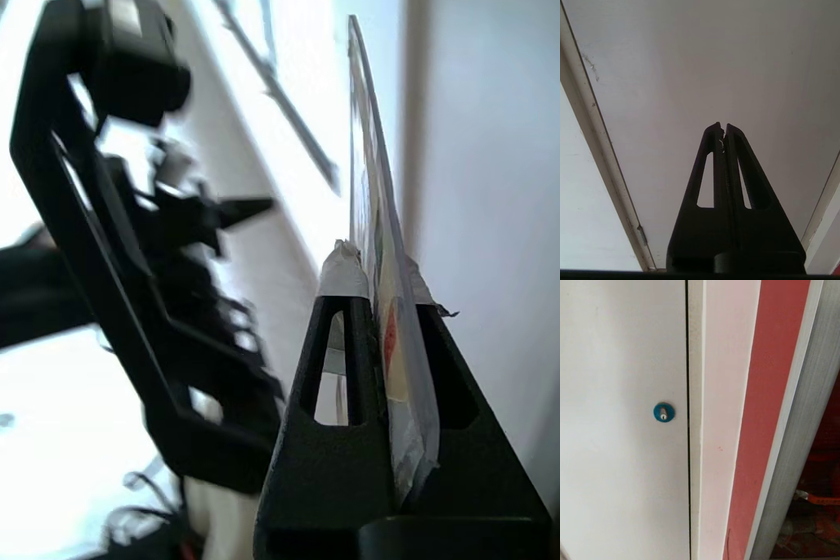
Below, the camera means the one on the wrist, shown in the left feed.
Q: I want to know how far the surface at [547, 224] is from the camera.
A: approximately 62.8 cm
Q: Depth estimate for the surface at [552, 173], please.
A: approximately 59.5 cm
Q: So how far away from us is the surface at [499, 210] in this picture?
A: approximately 73.0 cm
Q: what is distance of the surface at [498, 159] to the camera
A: approximately 70.1 cm
